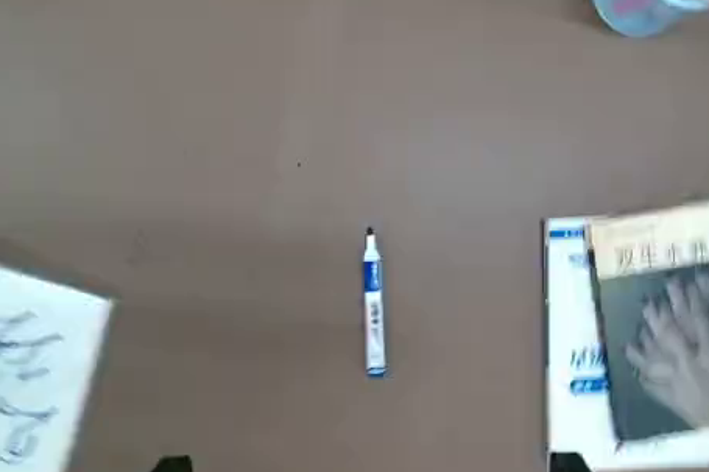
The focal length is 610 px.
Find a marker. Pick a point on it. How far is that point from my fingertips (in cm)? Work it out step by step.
Where the fingertips would meet: at (377, 457), depth ≈ 15.6 cm
Marker: at (371, 257), depth ≈ 54.4 cm
Forward = object depth − fingertip depth = 54.4 − 15.6 = 38.8 cm
Right of the fingertips ≈ -2.6 cm
Down from the fingertips ≈ -4.4 cm
Total distance = √(forward² + right² + down²) = √(38.8² + (-2.6)² + (-4.4)²) = 39.1 cm
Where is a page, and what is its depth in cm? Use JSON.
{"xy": [8, 343], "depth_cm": 53.8}
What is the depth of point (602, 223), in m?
0.543
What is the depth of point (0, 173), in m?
0.535
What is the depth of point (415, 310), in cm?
56.0
